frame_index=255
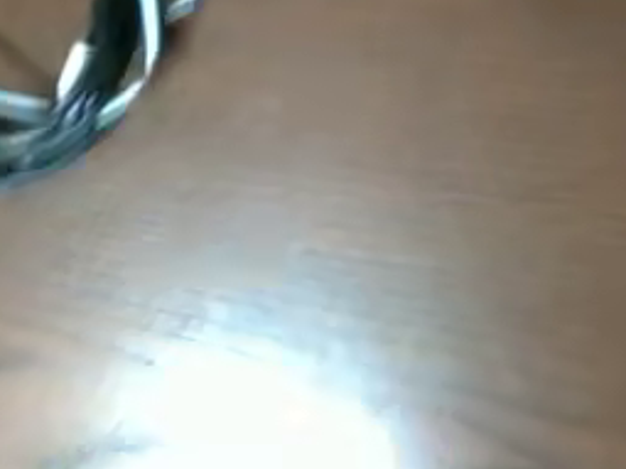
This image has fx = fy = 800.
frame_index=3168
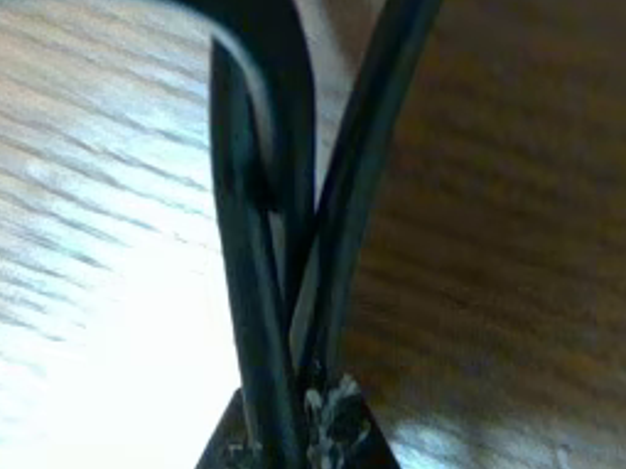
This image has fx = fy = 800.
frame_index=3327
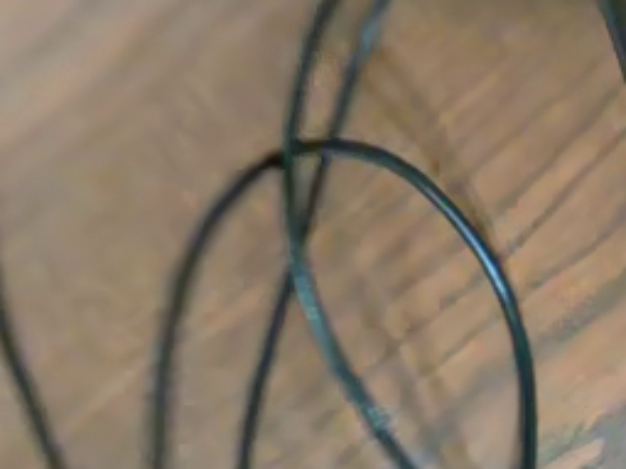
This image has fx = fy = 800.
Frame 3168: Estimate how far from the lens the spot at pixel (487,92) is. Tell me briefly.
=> About 8.8 cm.
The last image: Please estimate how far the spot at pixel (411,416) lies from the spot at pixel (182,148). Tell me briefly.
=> They're about 11.9 cm apart.
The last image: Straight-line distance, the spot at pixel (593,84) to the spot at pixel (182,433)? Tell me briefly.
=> Best guess: 17.6 cm.
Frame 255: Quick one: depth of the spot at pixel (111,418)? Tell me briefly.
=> Around 30.6 cm.
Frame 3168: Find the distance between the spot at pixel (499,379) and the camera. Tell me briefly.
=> It's roughly 9.8 cm from the lens.
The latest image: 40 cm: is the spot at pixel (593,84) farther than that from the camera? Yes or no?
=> no
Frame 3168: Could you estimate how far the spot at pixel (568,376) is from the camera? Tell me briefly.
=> The depth is 9.7 cm.
